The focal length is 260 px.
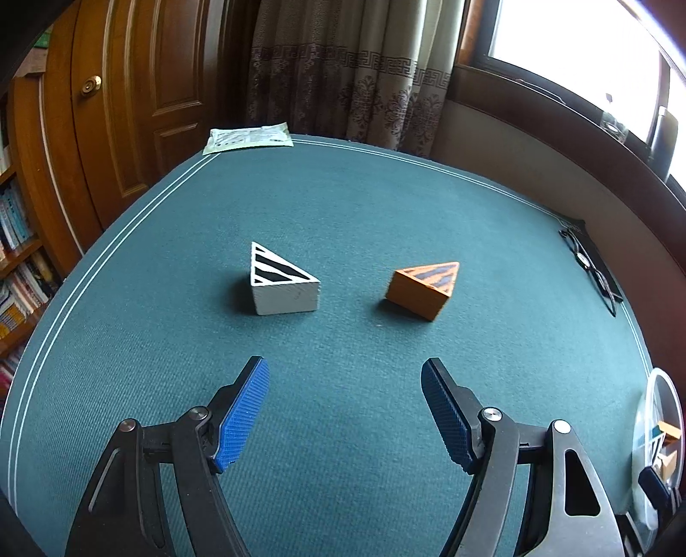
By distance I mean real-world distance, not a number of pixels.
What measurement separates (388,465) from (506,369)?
0.114 m

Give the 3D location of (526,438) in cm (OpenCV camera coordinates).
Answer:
(5.9, 4.8, 6.0)

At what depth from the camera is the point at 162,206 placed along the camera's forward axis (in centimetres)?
23.4

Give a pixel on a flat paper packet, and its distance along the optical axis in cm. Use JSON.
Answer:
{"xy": [247, 138], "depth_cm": 35.8}

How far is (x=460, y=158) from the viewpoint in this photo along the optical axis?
0.572m

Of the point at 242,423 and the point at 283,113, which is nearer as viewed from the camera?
the point at 242,423

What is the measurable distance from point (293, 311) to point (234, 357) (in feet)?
0.162

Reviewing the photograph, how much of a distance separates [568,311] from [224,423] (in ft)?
1.067

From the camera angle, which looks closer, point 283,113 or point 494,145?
point 494,145

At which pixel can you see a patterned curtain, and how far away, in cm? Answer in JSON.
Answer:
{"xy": [343, 69], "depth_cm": 51.4}

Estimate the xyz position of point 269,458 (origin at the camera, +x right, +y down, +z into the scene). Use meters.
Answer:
(-0.038, 0.087, 0.112)

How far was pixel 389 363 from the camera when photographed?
0.158m

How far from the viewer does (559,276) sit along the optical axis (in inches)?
9.97

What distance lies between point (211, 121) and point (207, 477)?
1.016 m

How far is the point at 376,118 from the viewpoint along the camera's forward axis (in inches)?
21.73

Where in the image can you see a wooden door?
[142,86]

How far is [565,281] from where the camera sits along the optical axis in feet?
0.817

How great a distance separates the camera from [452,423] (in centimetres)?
7.5

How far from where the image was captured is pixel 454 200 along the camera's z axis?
1.041ft

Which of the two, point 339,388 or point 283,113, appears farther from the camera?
point 283,113
